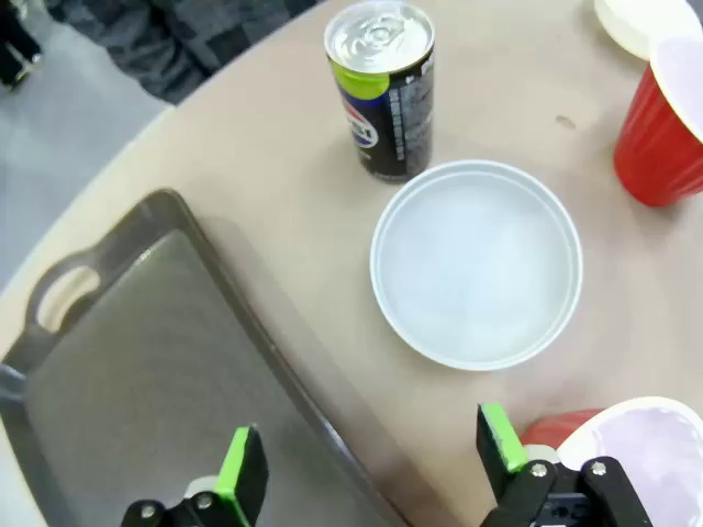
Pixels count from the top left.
Any idea how far the can at (385, 89) is from the spot at pixel (314, 164)?
Answer: 120mm
Tell me how much more distant the bowl at (475, 265) is than the can at (385, 89).
Answer: 77mm
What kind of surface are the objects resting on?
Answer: They are resting on a beige tabletop with a curved edge.
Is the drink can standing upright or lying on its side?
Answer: Standing upright
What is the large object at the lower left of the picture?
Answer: It is a dark grey metal baking tray with a handle cut-out.
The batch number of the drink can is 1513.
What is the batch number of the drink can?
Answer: 1513
